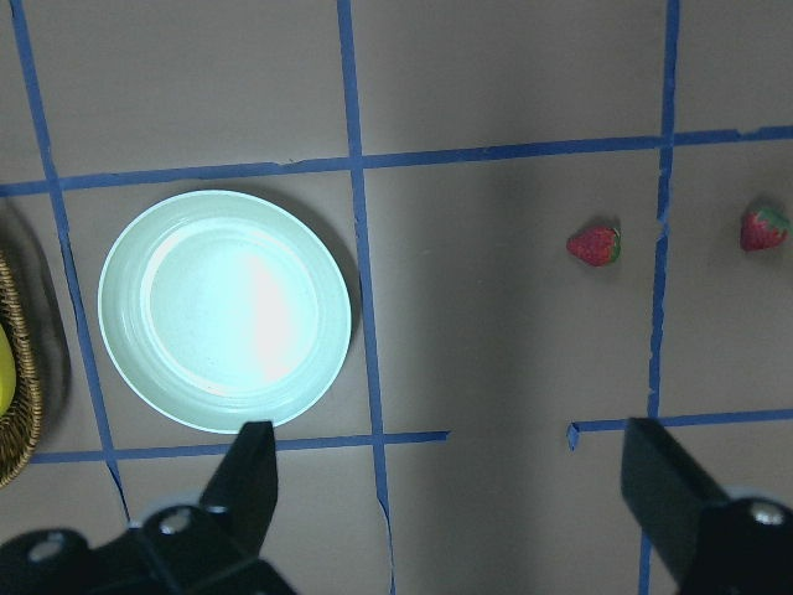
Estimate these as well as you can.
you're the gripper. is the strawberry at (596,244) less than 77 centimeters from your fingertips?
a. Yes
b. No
a

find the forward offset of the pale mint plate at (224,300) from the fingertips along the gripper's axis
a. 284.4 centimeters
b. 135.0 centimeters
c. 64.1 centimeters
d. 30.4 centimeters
d

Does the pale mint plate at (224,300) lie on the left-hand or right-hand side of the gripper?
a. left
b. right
a

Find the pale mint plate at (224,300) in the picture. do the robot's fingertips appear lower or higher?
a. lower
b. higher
a

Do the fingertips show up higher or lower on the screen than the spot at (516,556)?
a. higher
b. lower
a

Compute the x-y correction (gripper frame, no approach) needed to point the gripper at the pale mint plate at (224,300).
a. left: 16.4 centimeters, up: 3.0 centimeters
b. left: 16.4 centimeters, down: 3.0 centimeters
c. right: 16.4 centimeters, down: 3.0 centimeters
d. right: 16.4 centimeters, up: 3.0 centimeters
b

